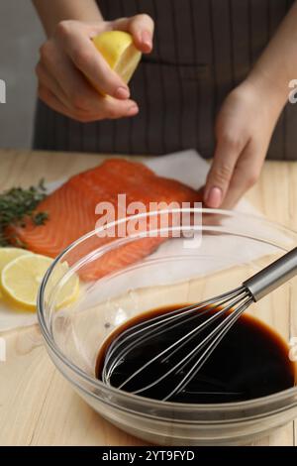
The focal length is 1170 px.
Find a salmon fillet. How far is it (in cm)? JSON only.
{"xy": [85, 218], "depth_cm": 136.5}
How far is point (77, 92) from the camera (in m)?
1.294
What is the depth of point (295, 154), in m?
1.523
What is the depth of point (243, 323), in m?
1.115
